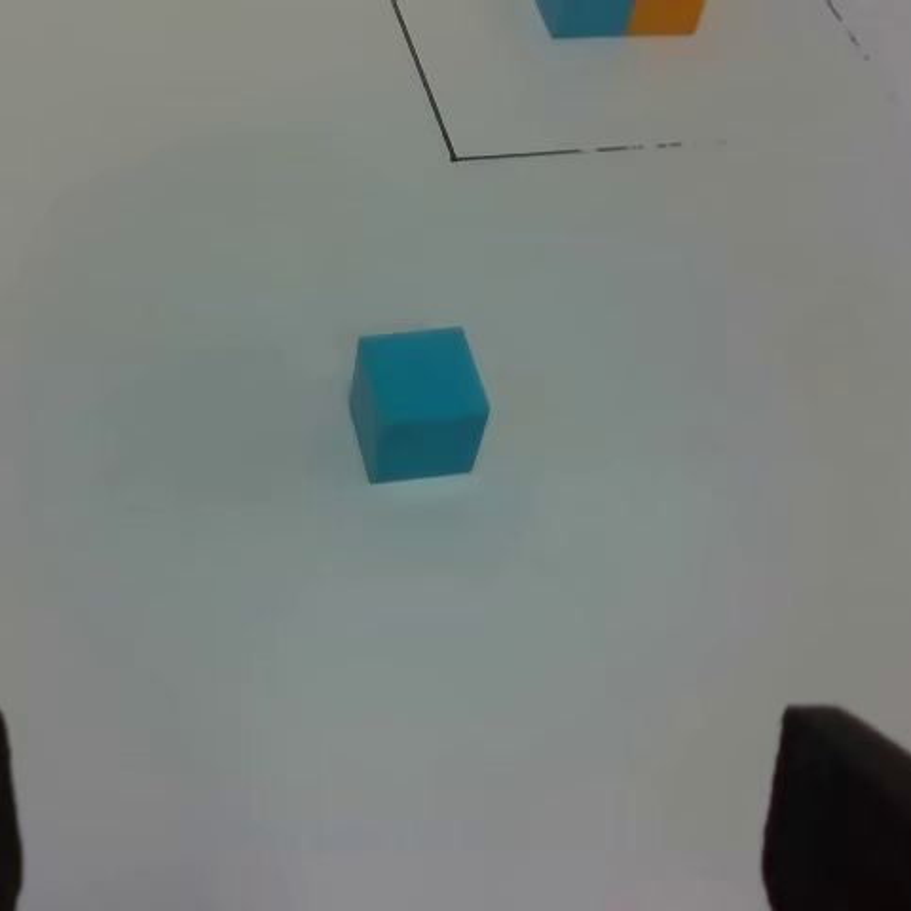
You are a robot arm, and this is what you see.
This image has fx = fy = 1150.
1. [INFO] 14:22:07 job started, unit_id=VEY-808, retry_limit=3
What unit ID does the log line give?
VEY-808
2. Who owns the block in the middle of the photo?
The photo doesn't show who owns it, so I can't tell.
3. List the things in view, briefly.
Blue blocks, an orange block, black lines on a pale surface, dark gripper fingers
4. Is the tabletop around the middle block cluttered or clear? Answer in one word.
Clear
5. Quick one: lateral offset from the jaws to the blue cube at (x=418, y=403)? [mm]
13 millimetres to the right
